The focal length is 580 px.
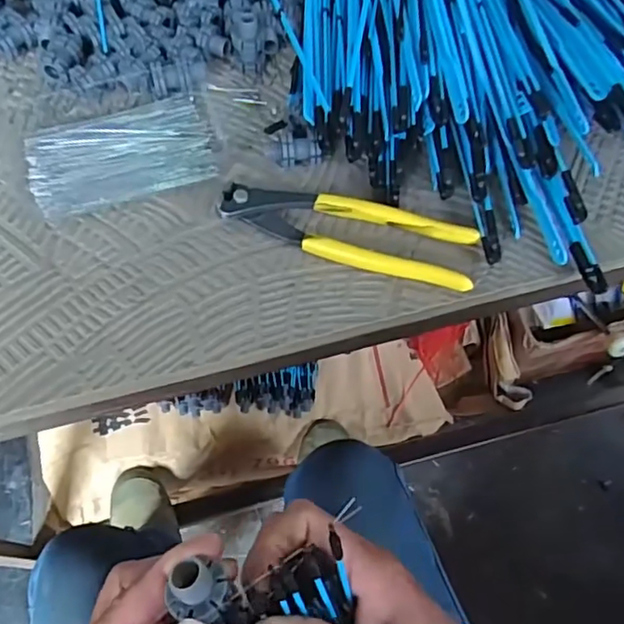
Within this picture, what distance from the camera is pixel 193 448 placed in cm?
88.4

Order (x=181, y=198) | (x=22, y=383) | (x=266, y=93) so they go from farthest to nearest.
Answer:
(x=266, y=93) → (x=181, y=198) → (x=22, y=383)

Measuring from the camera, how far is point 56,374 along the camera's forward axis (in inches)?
13.17

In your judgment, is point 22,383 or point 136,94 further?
point 136,94

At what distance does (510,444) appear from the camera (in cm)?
105.7

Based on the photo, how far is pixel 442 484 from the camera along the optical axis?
1.037 meters

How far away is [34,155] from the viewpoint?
0.400 metres

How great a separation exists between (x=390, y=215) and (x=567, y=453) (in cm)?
86.5

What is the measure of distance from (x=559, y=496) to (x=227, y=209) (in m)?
0.914

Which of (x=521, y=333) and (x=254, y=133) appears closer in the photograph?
(x=254, y=133)

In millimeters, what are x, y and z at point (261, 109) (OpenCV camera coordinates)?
(-37, -148, 430)

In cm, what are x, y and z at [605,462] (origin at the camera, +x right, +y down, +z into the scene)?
(53.2, 27.2, 105.3)

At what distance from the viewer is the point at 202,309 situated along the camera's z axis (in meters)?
0.354

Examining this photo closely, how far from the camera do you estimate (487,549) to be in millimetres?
992

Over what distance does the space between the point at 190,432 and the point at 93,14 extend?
59.6 cm

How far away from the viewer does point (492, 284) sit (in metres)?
0.367

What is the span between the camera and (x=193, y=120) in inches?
16.52

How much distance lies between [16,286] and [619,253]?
38.4 cm

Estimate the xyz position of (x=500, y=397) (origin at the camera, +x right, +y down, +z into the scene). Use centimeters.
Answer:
(31.1, 14.2, 96.0)

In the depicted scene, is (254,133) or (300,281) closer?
(300,281)

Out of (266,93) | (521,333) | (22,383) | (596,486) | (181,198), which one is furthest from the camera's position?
(596,486)

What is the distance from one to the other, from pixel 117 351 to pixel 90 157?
0.148 metres

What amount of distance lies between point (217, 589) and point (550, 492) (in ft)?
3.171
